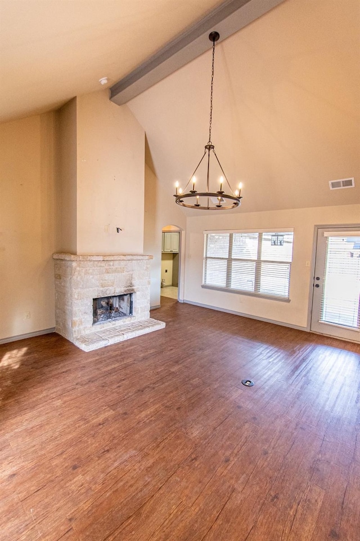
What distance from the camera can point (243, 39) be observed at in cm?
285

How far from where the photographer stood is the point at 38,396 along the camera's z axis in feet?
8.52

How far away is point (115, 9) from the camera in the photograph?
196cm

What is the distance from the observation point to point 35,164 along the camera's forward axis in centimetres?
404

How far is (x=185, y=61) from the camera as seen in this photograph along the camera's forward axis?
10.5ft

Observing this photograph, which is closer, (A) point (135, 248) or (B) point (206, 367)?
(B) point (206, 367)

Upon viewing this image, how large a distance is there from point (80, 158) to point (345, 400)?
194 inches

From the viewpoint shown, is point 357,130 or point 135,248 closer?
point 357,130

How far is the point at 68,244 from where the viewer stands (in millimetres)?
4188

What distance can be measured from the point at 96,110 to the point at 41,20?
2.54m

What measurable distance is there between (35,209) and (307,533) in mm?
4883

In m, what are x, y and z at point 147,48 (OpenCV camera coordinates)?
(-0.39, -2.70, 2.94)

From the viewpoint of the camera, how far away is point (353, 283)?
433 centimetres

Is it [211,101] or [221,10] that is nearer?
[221,10]

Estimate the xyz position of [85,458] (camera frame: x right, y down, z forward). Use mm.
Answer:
(-719, 1432, 1845)

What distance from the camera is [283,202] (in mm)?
4980

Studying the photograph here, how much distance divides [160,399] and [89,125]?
4199 mm

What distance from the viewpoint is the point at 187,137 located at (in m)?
4.47

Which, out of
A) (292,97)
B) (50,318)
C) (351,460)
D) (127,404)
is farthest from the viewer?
(50,318)

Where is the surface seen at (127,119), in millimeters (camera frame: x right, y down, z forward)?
(-989, -2840, 4543)

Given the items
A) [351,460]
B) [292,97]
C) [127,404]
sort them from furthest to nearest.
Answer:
1. [292,97]
2. [127,404]
3. [351,460]

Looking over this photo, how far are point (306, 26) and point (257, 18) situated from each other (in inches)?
20.2

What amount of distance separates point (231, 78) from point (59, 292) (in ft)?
13.9
